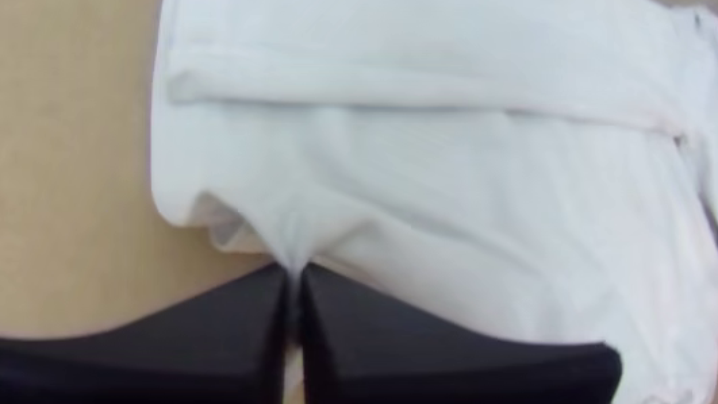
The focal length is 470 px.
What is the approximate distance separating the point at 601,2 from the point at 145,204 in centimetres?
35.9

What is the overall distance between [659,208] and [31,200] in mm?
411

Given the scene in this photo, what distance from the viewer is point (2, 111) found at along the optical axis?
0.539 feet

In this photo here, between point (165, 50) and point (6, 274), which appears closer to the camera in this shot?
point (6, 274)

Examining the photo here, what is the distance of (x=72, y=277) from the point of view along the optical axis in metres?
0.17

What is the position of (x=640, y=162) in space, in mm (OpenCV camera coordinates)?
(219, -24, 313)

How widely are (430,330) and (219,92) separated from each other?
15.8 centimetres

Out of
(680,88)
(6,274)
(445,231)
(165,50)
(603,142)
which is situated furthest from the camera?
(680,88)

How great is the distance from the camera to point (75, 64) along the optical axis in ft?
0.59

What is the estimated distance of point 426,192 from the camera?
22.7 cm

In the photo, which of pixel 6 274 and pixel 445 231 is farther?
pixel 445 231

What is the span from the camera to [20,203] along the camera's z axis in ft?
0.55

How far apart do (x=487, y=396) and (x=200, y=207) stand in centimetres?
17.0

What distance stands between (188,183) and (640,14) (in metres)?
0.39

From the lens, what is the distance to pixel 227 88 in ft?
0.63

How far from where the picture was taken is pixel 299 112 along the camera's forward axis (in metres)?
0.20

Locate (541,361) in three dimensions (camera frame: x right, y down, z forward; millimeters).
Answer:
(21, 18, 48)

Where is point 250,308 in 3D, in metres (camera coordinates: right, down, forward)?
(-0.018, 0.018, 0.075)

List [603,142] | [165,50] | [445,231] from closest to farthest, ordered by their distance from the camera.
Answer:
1. [165,50]
2. [445,231]
3. [603,142]

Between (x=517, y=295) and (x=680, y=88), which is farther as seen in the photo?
(x=680, y=88)

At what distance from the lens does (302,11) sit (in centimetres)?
21.7

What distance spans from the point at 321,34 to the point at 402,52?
0.04 metres

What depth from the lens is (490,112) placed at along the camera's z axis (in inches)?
9.77
